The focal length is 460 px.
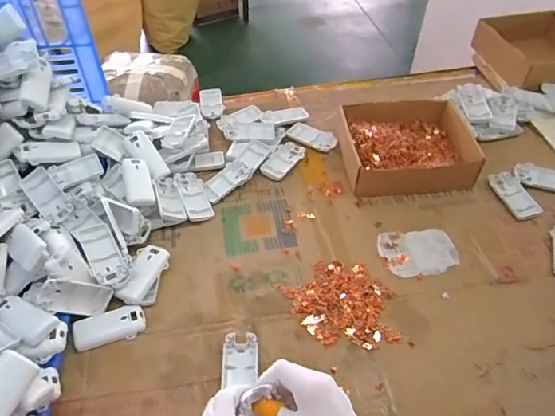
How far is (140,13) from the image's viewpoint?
1.998 meters

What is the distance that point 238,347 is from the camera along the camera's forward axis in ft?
1.959

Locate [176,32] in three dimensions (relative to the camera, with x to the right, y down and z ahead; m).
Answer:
(-0.478, -0.830, 2.137)

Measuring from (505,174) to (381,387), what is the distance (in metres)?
0.430

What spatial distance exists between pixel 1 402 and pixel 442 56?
4.925 feet

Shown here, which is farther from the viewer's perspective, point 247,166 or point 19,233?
point 247,166

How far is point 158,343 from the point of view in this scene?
0.603 metres

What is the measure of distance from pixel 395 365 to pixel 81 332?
411mm

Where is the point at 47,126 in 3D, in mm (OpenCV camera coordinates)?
(-370, -131, 717)

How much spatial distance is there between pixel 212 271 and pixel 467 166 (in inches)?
17.42

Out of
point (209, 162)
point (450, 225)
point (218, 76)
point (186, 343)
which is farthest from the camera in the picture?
point (218, 76)

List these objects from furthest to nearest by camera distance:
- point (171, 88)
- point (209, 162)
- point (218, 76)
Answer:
1. point (218, 76)
2. point (171, 88)
3. point (209, 162)

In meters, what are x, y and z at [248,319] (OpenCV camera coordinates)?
(-0.041, 0.153, 0.627)

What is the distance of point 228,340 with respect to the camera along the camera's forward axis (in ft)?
1.957

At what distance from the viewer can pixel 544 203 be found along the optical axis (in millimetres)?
746

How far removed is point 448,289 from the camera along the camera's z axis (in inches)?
25.67

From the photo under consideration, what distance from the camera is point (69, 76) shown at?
755 millimetres

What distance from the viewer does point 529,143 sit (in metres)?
0.852

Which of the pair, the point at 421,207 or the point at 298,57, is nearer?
the point at 421,207

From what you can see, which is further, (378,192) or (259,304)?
(378,192)

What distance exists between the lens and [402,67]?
2.112 metres

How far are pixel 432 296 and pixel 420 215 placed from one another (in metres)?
0.150

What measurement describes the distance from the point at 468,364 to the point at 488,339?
0.049 metres
